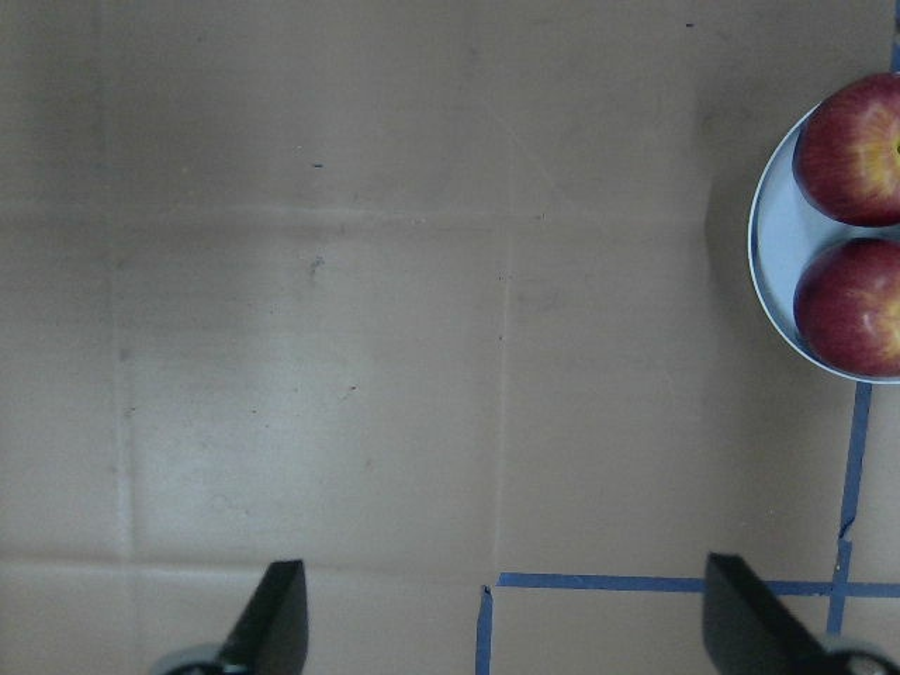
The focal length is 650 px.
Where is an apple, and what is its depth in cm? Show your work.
Position in the image: (848, 141)
Endpoints: (846, 86), (846, 222)
Span in the image = 222 - 86 = 136 px
True span: about 7.1 cm
Distance = focal length * true span / span in the image = 650 * 7.1 / 136 = 33.9 cm
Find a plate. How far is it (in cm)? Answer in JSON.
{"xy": [789, 232], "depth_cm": 39.3}
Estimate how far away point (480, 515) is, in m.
0.43
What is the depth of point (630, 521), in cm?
42.7
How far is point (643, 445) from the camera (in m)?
0.42
